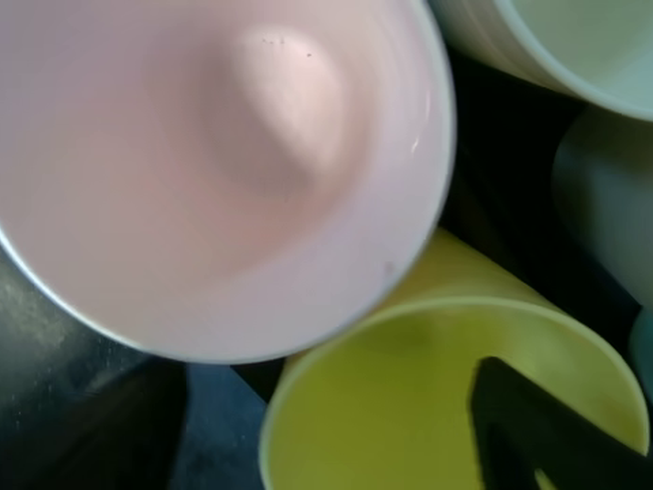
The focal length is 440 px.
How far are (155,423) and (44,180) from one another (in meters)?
0.047

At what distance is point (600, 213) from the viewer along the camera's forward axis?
0.119m

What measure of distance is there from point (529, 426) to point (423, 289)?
0.028 metres

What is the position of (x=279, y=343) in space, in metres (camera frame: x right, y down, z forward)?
(-0.008, 0.017, 0.078)

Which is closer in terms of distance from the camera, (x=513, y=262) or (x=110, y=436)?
(x=110, y=436)

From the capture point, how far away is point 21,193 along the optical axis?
0.229 feet

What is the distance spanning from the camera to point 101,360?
0.180 metres

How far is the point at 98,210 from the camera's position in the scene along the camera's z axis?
0.080 metres

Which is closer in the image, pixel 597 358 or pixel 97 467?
pixel 97 467

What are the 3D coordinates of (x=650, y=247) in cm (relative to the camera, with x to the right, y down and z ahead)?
(6.8, 0.0, 9.5)

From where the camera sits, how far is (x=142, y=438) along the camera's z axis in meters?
0.072

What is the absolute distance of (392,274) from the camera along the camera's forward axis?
75mm

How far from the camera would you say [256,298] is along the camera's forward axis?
0.082m

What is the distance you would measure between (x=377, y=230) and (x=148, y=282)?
0.141ft

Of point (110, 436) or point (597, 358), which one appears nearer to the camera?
point (110, 436)

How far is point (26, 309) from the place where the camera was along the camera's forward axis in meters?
0.172
